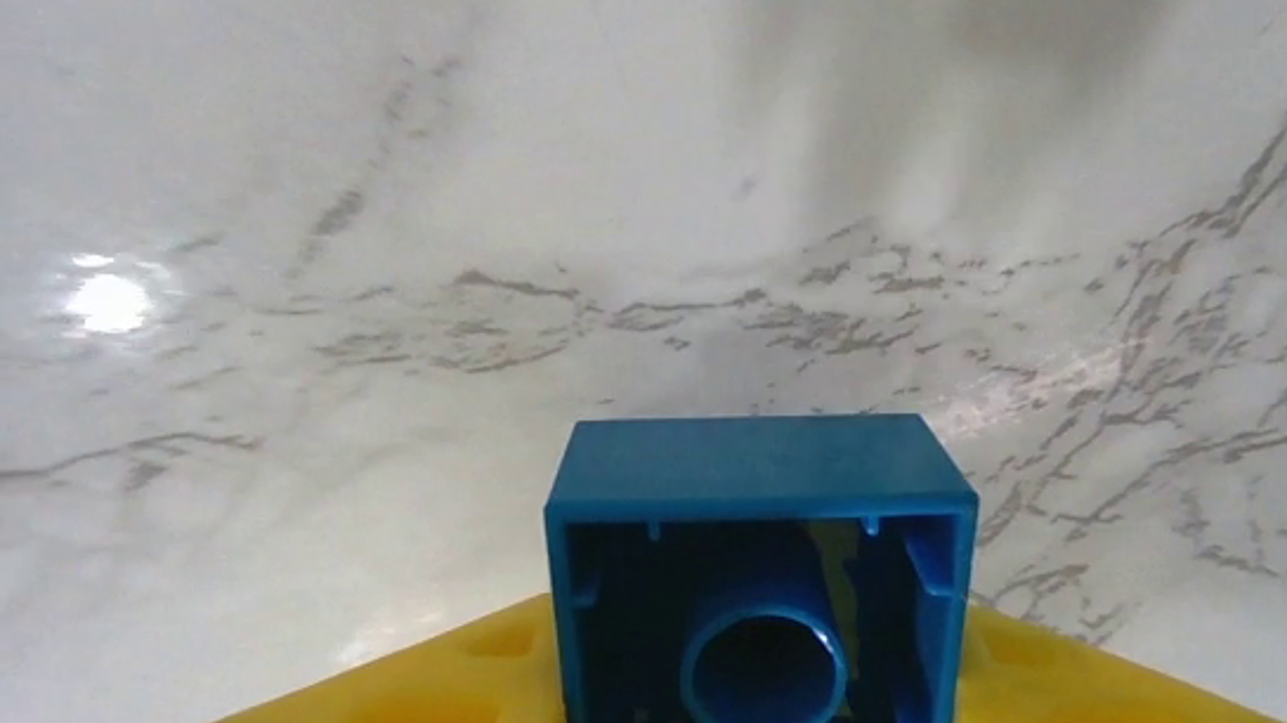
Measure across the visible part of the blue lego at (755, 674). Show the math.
Real span ≈ 3.0 cm
Endpoints: (563, 674), (955, 674)
Apparent span = 955 - 563 = 392 px
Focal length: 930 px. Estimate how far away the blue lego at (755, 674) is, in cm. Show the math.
Distance = focal length × real span / apparent span = 930 × 3.0 / 392 = 7.1 cm
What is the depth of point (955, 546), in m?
0.07
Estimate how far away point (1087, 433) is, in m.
0.11
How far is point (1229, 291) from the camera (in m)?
0.11
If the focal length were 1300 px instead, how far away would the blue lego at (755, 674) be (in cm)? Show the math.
Distance = focal length × real span / apparent span = 1300 × 3.0 / 392 = 9.9 cm
